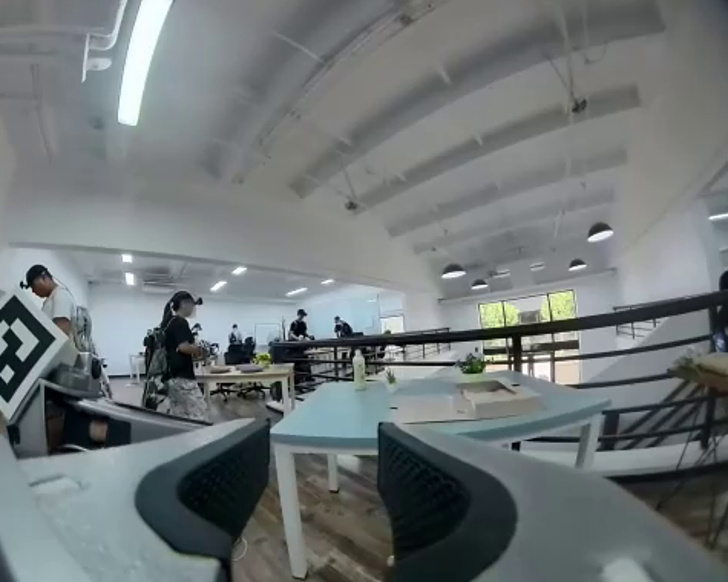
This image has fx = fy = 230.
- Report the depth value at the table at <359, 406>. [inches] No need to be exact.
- 37 in
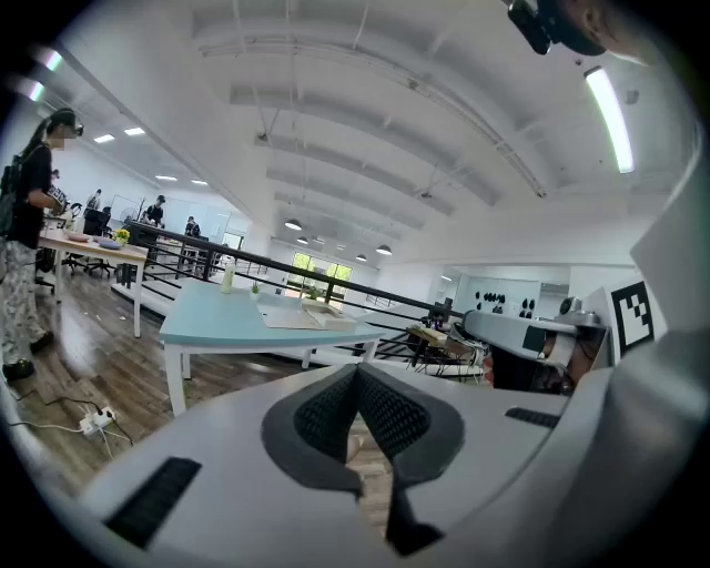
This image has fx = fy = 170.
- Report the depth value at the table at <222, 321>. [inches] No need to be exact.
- 22 in
